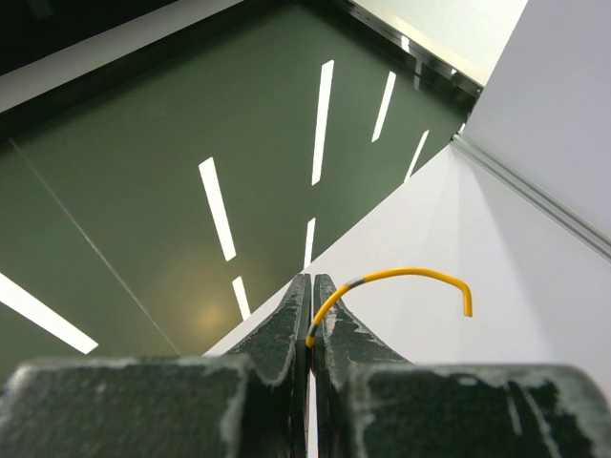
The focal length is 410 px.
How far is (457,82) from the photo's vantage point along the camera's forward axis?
133.0cm

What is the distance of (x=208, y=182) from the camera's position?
1070mm

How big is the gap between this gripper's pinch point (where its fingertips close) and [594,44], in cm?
76.8

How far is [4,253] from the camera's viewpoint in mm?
928

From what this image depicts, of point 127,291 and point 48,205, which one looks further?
point 48,205

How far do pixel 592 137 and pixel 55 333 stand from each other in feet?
3.712

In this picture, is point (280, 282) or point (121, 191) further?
point (121, 191)

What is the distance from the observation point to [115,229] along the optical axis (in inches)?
38.62

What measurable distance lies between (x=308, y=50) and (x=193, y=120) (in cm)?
47.2

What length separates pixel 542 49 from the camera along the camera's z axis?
0.723 metres

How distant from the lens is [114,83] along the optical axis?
3.890ft

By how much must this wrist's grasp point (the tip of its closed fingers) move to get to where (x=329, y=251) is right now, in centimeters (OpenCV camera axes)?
(4.8, 2.7, 70.5)

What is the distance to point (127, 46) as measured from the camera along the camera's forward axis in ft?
3.923

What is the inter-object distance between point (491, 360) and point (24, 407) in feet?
2.790

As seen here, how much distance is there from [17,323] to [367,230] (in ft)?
2.467

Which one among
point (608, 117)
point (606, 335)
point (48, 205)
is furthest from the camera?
point (48, 205)

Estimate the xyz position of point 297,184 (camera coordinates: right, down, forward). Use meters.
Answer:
(-0.021, -0.117, 1.098)

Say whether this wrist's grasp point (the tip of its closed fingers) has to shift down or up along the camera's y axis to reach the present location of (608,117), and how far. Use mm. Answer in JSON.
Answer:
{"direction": "up", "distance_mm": 219}

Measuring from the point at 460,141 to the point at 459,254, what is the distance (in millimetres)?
286

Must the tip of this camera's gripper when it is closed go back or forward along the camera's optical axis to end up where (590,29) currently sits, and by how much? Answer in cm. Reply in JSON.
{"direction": "forward", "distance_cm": 50.3}

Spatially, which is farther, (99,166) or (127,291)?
(99,166)

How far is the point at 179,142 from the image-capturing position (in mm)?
1119

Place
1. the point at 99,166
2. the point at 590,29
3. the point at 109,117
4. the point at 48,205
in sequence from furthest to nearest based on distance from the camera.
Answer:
the point at 109,117 → the point at 99,166 → the point at 48,205 → the point at 590,29

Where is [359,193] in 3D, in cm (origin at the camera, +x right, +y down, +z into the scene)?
(14.6, -9.6, 111.2)

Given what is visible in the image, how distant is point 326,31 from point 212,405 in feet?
5.029

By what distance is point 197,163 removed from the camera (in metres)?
1.094

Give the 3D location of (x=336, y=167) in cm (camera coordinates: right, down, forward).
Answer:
(8.6, -17.0, 114.2)
